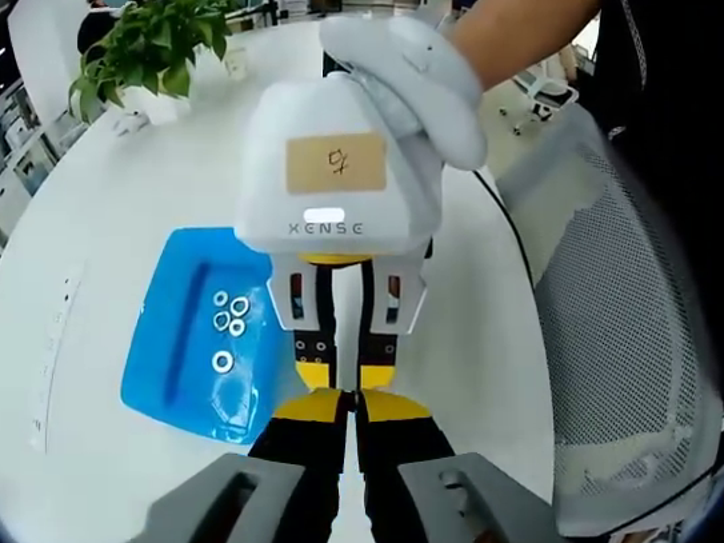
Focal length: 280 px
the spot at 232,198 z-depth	31.5 centimeters
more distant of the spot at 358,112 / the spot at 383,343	the spot at 383,343
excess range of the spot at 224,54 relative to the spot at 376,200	35.1 centimeters
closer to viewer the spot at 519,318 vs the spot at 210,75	the spot at 519,318
